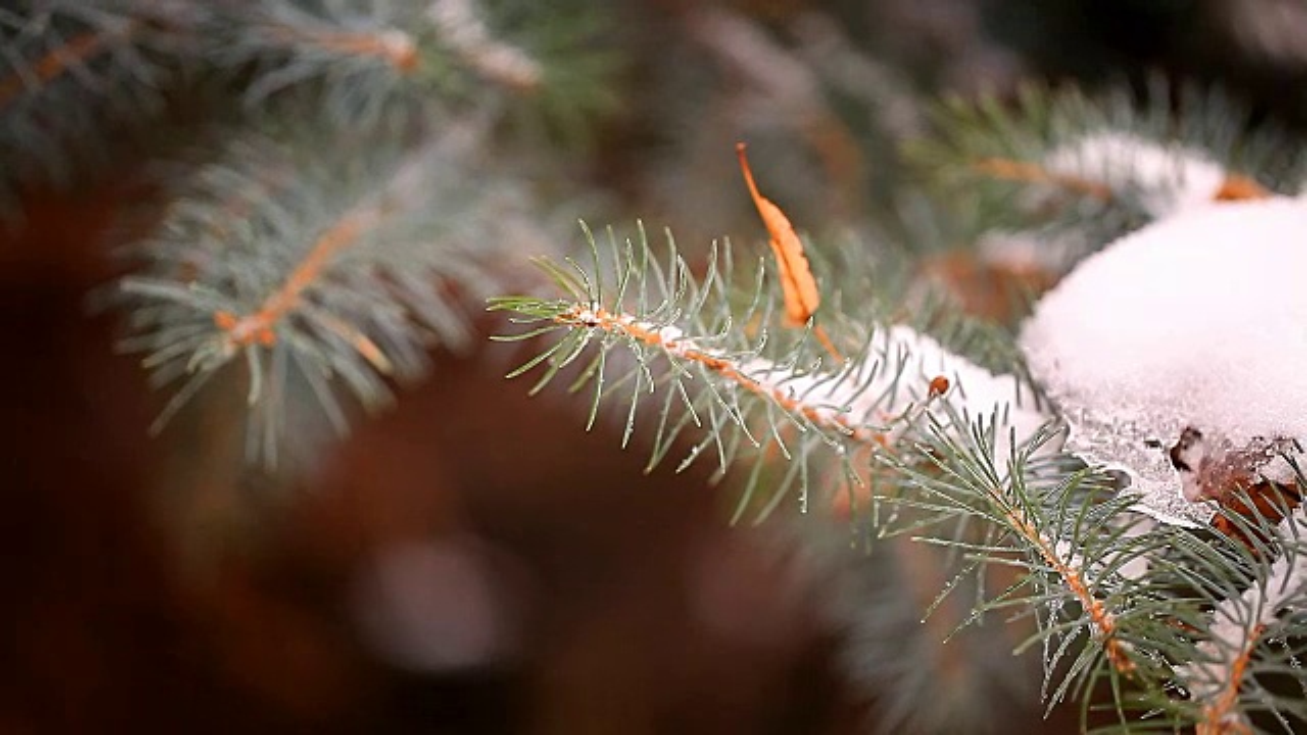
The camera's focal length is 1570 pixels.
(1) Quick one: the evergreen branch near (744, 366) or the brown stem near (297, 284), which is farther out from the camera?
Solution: the brown stem
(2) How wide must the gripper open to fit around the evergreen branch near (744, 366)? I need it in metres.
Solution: 0.05 m
